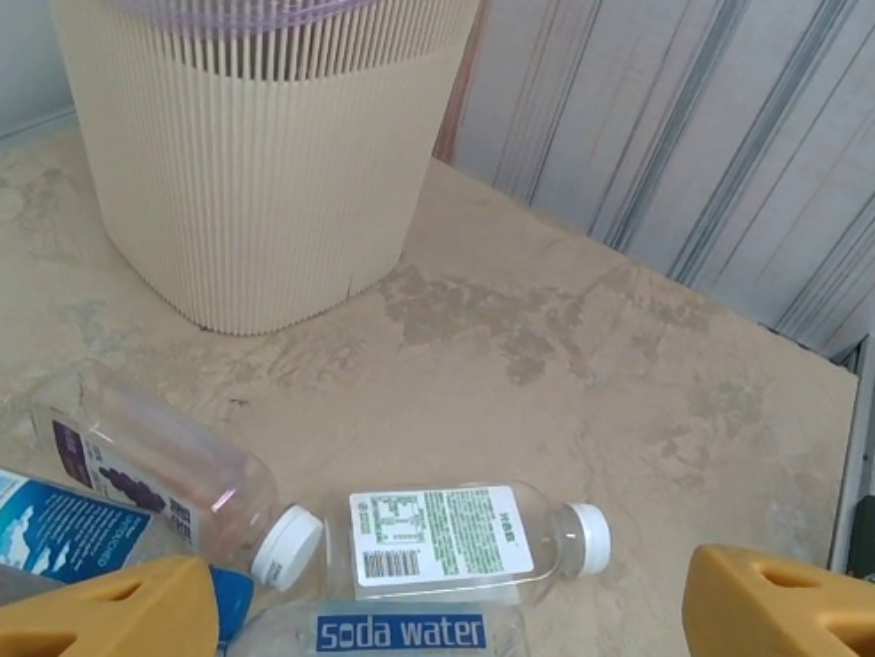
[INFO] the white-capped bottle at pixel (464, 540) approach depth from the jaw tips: 209mm.
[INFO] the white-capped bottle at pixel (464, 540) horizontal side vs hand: Right.
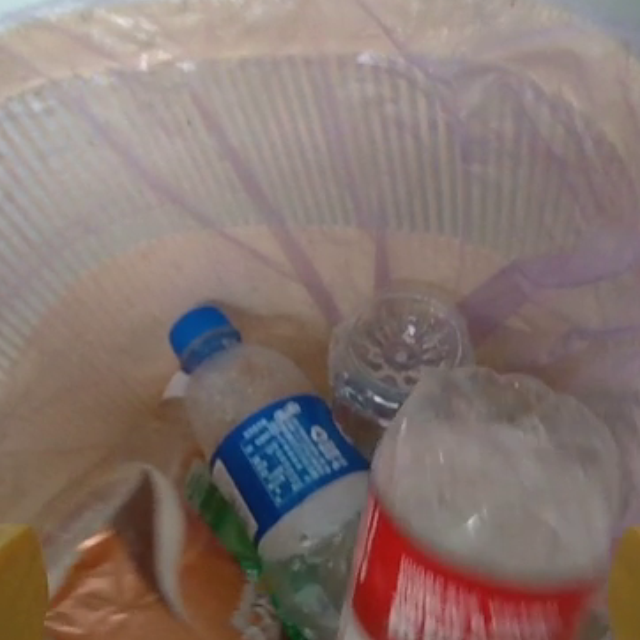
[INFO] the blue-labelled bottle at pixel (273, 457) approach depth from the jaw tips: 146mm.
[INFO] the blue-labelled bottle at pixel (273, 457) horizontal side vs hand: Left.
